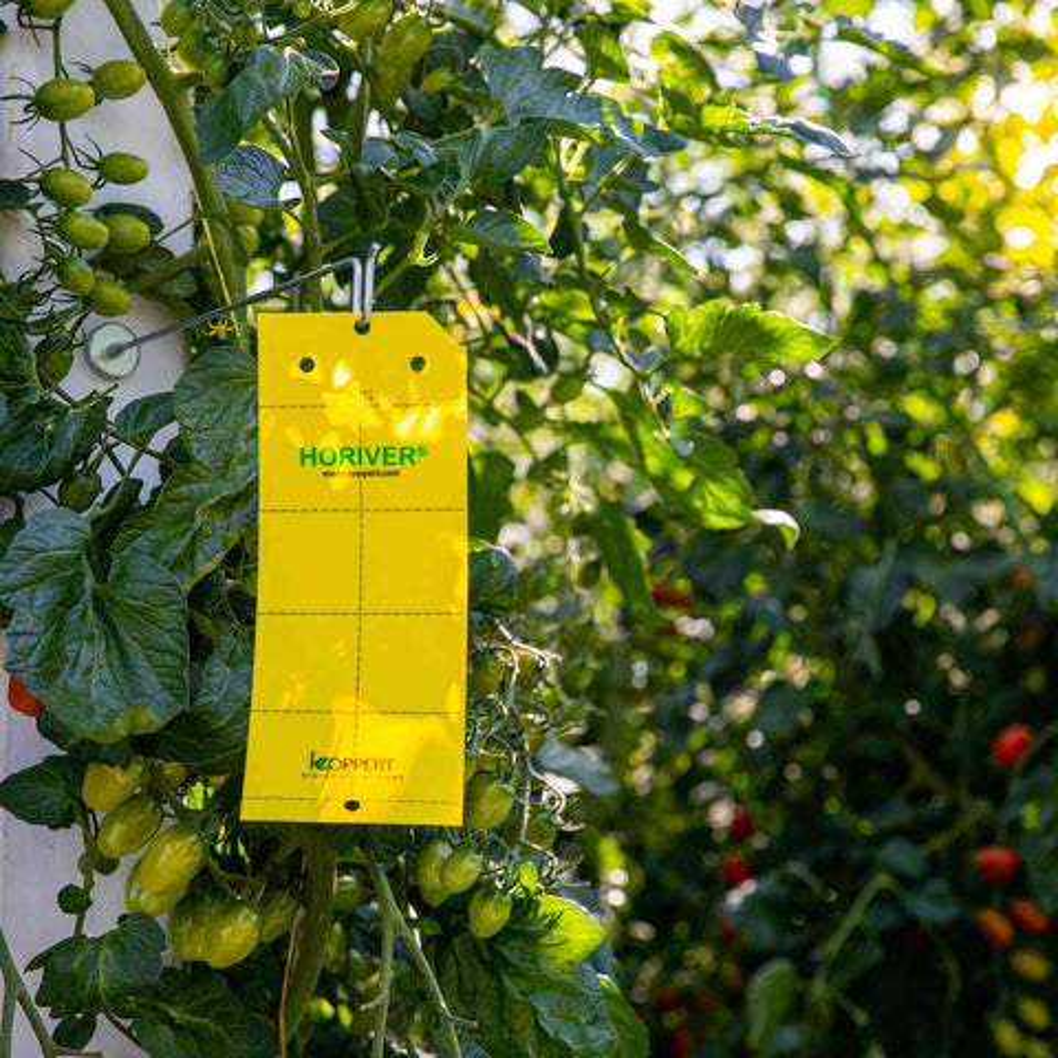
Of the green leaf at (743, 336) and the green tomato at (173, 858), which is a longer way from the camera?
Answer:
The green leaf
I want to know how far the yellow sticky card is from the camera.
Answer:
1.042 meters
The metal hook — depth?
Answer:
1.122 meters
Given 0.58 meters, is the point at (18, 851) nearer the camera than that?
Answer:
No
